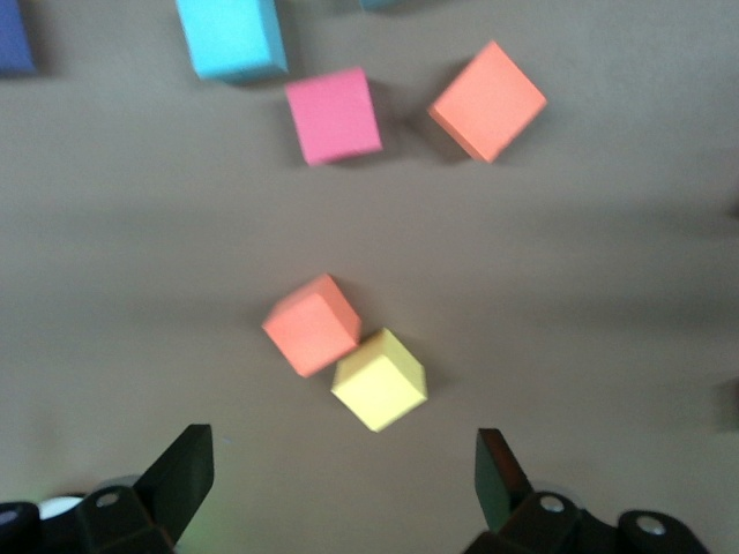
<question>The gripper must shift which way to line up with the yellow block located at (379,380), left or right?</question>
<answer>Right.</answer>
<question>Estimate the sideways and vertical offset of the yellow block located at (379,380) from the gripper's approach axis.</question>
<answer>1.6 centimetres right and 5.0 centimetres down.</answer>
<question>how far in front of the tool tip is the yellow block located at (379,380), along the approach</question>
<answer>24.4 centimetres.</answer>
